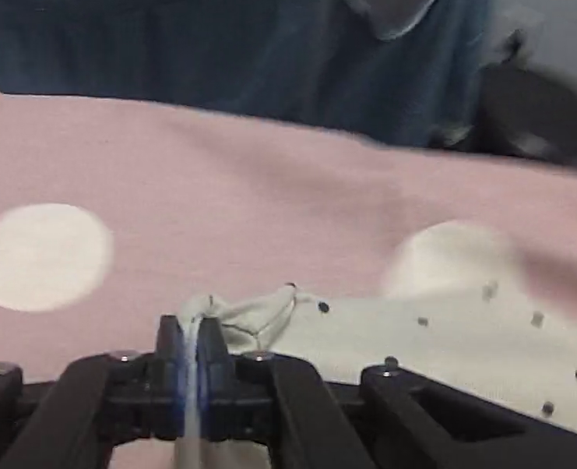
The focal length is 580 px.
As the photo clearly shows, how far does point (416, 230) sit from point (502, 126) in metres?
0.627

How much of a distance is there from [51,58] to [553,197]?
0.669 m

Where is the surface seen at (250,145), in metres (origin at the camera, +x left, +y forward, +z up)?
(0.019, 0.295, 0.045)

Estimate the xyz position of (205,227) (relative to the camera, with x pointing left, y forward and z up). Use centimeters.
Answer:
(3.7, 25.8, 0.3)

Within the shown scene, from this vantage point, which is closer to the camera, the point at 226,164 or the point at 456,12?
the point at 226,164

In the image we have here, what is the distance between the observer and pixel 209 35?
1.978 feet

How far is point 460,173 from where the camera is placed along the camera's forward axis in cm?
30.4

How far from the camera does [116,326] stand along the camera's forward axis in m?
0.216

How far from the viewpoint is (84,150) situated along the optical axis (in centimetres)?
28.8

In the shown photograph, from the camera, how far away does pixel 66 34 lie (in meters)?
0.680

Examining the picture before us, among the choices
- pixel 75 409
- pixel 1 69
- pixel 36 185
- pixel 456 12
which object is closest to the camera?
pixel 75 409

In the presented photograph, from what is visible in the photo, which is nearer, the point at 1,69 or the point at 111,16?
the point at 111,16

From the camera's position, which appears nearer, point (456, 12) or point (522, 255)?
point (522, 255)

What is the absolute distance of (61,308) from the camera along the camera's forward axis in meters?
0.218

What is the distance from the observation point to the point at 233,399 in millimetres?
95

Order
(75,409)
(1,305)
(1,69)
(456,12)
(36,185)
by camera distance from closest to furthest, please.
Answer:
(75,409) → (1,305) → (36,185) → (456,12) → (1,69)

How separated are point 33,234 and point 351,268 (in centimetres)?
14.1

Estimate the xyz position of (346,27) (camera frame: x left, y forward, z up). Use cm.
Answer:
(-6.2, 55.3, 20.3)

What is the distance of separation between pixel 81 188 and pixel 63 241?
0.035 m

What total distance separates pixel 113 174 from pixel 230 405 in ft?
0.677

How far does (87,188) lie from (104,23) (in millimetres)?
461

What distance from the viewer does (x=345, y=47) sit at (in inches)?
22.52

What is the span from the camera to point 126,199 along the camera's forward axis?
26.5cm
